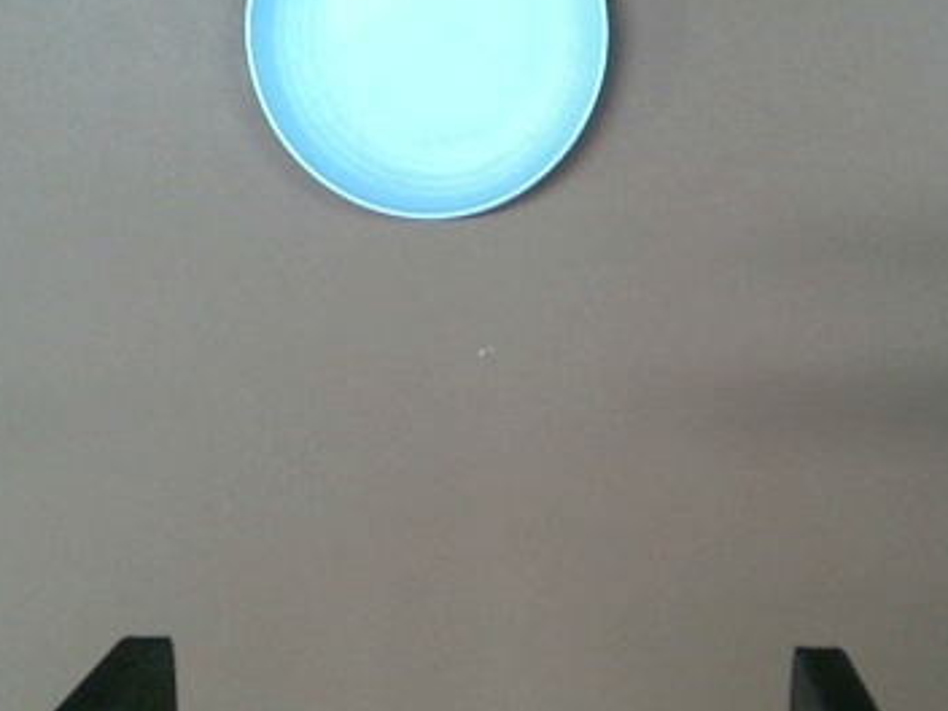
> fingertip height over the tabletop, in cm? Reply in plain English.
The tips are 45.3 cm up.
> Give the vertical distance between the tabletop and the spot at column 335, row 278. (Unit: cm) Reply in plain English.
Its height is 0.0 cm.
